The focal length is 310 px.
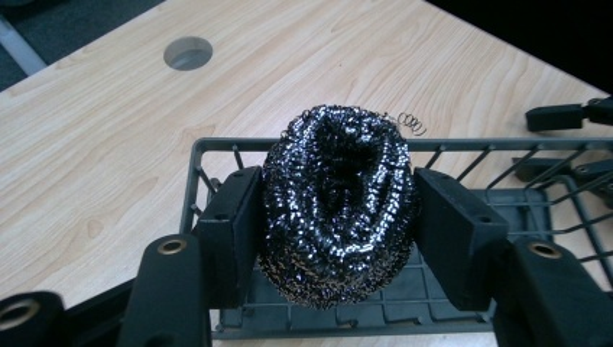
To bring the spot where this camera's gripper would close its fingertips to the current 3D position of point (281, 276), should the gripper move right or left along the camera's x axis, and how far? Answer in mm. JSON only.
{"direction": "left", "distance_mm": 17}

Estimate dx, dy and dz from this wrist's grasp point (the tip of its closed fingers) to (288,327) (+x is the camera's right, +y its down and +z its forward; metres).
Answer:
(-0.021, 0.092, 0.086)

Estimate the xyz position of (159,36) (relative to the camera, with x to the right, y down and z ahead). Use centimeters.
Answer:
(-15.5, -14.6, 33.3)

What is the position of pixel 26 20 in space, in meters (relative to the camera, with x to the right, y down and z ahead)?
(-1.101, -0.601, 1.232)

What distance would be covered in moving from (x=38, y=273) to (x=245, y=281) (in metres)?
0.23

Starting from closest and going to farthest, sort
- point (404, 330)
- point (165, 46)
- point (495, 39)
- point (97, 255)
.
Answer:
point (404, 330), point (97, 255), point (165, 46), point (495, 39)

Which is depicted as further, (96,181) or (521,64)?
(521,64)

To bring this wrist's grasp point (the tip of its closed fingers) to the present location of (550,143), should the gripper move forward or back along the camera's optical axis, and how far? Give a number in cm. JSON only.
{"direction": "forward", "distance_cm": 5.4}

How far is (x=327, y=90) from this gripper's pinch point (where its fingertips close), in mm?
213

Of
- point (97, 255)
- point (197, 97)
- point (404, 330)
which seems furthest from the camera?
point (197, 97)

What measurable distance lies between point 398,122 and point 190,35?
0.779ft

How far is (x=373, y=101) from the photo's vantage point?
0.30 m

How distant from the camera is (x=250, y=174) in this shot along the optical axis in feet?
0.31

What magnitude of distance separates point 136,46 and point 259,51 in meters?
0.13

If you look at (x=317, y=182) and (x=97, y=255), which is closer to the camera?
(x=317, y=182)

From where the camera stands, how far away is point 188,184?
0.14 metres

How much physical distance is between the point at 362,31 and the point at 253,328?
1.023 feet

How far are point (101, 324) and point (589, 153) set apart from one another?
367 millimetres

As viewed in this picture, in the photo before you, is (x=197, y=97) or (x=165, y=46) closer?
(x=197, y=97)

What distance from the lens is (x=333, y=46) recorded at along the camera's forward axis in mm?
334

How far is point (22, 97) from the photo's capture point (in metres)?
0.29

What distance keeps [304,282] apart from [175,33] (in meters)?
0.34

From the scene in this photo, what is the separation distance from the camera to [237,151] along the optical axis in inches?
6.28

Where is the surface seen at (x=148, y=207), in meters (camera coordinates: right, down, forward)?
(-0.124, 0.027, 0.246)

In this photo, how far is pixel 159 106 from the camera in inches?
11.44

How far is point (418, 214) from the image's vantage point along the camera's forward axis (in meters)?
0.09

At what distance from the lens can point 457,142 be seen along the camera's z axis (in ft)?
0.53
